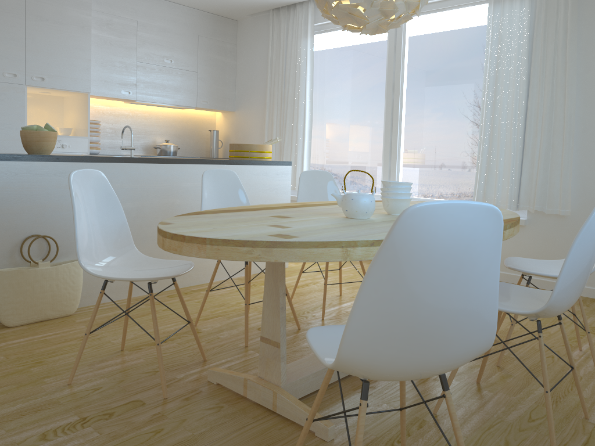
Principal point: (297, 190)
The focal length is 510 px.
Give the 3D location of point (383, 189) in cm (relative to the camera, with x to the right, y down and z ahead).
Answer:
(41, 0, 244)

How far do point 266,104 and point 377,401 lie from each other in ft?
14.7

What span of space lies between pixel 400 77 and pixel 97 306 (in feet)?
12.3

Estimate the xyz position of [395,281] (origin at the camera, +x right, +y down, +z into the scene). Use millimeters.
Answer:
(215, 200, 1130)

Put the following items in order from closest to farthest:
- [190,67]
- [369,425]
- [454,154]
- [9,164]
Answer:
[369,425], [9,164], [454,154], [190,67]

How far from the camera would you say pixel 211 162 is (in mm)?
3905

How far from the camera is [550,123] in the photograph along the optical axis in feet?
13.1

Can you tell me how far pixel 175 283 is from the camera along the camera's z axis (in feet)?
7.76

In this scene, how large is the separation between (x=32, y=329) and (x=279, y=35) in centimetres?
425

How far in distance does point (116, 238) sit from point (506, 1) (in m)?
3.57

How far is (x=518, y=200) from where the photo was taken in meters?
4.15

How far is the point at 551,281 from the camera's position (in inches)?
160

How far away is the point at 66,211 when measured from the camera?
3.12m

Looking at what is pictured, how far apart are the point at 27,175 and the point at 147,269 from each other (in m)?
1.14

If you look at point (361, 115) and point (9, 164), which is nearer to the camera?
point (9, 164)

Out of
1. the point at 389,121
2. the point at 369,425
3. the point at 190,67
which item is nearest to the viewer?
the point at 369,425

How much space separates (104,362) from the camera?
240cm

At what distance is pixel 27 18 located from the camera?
4547 mm

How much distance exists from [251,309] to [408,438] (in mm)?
1642

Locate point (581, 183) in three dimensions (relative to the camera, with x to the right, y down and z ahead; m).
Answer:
(2.16, -0.06, 3.92)

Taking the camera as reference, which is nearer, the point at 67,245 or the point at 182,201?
the point at 67,245

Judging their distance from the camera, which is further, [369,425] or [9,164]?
[9,164]

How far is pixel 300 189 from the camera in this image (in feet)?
11.6
